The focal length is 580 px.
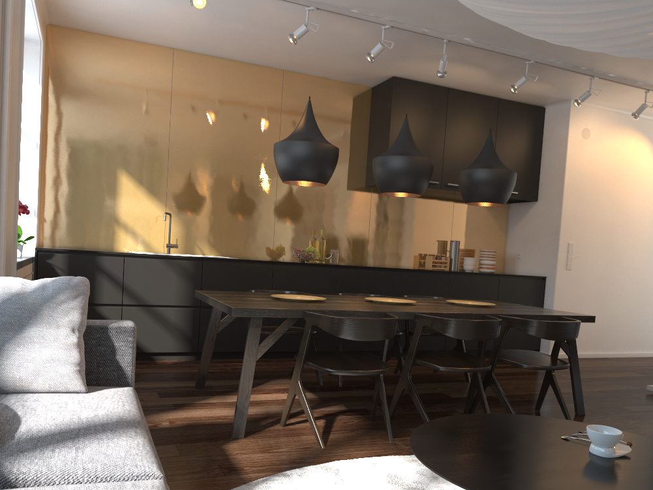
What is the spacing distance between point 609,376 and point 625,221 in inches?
83.0

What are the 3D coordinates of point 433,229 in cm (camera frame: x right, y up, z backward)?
(122, 17, -662)

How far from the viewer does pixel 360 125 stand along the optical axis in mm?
6246

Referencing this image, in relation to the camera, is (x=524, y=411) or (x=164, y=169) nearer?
(x=524, y=411)

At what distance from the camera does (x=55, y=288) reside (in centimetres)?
212

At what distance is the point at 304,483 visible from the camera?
2356 mm

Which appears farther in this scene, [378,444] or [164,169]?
[164,169]

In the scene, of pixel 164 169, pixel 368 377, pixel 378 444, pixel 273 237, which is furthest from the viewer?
pixel 273 237

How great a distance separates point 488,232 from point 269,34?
3482 millimetres

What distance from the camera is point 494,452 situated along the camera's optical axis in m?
1.52

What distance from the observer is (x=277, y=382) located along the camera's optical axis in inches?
168

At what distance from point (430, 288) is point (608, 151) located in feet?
8.69

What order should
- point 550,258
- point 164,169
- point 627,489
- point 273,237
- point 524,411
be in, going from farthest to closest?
1. point 550,258
2. point 273,237
3. point 164,169
4. point 524,411
5. point 627,489

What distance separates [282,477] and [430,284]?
12.0ft

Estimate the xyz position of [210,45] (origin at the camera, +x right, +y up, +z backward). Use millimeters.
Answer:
(-1046, 1792, -5354)

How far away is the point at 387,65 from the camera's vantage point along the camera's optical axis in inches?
220

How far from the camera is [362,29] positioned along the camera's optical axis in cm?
475

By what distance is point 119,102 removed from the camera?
5.31m

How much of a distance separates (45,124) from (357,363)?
3.67 m

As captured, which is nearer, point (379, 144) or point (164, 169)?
point (164, 169)

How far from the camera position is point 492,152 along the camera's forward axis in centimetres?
415

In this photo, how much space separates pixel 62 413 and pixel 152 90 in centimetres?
423

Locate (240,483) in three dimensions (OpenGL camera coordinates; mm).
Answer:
(-359, -995, -2342)
